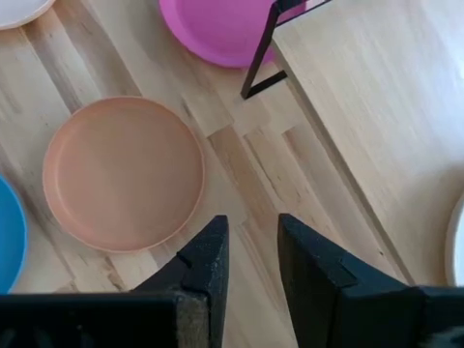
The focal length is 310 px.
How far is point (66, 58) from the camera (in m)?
0.393
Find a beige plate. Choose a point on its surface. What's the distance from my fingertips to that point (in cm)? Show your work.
Where the fingertips would meet: pixel (255, 227), depth ≈ 10.9 cm
Beige plate: pixel (123, 173), depth ≈ 39.0 cm
Forward = object depth - fingertip depth = 39.0 - 10.9 = 28.1 cm
Right of the fingertips ≈ -13.7 cm
Down from the fingertips ≈ -1.9 cm
Total distance = sqrt(forward^2 + right^2 + down^2) = sqrt(28.1^2 + (-13.7)^2 + (-1.9)^2) = 31.3 cm
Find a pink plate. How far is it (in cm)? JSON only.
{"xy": [215, 25], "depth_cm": 42.3}
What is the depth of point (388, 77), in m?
0.287
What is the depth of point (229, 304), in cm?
39.2
